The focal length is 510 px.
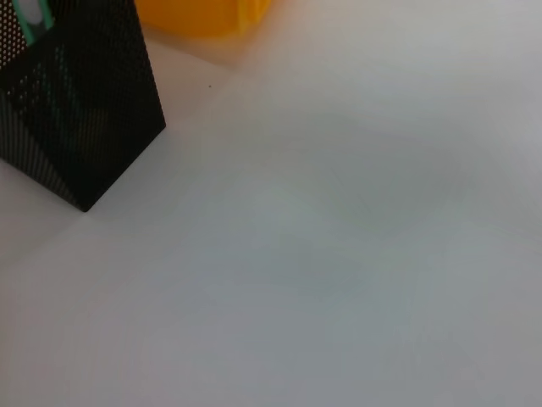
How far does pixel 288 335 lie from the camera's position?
0.248 m

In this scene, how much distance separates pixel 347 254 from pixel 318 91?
11.0 centimetres

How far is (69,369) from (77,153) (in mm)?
100

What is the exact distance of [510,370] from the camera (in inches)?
9.54

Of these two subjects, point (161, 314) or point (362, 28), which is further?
point (362, 28)

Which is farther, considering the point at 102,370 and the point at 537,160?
the point at 537,160

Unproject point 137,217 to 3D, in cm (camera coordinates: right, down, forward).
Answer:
(-6.8, 0.7, 27.7)

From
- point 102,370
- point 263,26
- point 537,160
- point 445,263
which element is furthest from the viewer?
point 263,26

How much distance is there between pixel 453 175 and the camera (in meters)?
0.292

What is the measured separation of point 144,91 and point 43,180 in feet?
0.228

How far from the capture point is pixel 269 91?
1.047 ft

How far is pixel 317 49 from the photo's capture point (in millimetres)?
336

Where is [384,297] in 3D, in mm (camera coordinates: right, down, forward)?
(59, 46, 258)

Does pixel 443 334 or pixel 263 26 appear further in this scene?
pixel 263 26

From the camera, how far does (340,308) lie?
25.5cm

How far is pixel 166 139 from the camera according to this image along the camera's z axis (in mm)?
301

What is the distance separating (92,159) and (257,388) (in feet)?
0.445

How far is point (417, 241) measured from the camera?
272 millimetres

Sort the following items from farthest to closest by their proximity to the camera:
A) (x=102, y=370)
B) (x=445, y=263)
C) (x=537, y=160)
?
(x=537, y=160), (x=445, y=263), (x=102, y=370)

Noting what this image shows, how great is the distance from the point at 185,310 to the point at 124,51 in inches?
4.93

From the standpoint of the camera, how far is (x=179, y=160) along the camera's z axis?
294 mm

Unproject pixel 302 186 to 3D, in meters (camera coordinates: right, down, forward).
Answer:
(0.021, -0.010, 0.287)

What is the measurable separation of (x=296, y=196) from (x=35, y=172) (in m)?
0.137
